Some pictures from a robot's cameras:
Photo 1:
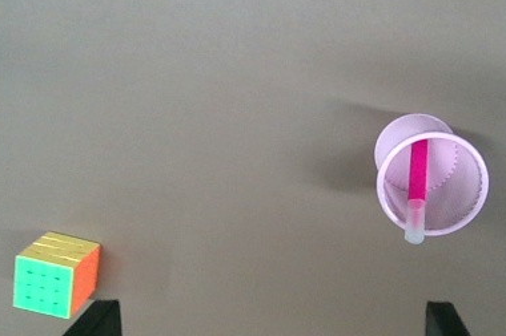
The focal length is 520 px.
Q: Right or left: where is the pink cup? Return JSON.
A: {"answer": "right"}
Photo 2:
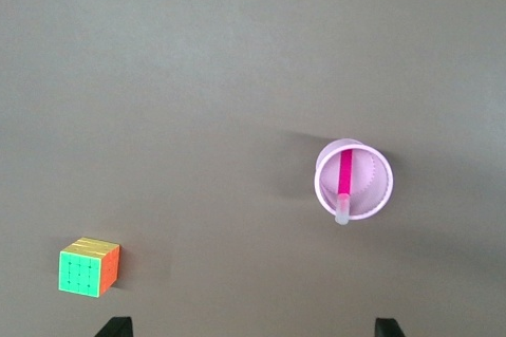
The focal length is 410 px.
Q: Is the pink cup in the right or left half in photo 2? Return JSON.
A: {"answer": "right"}
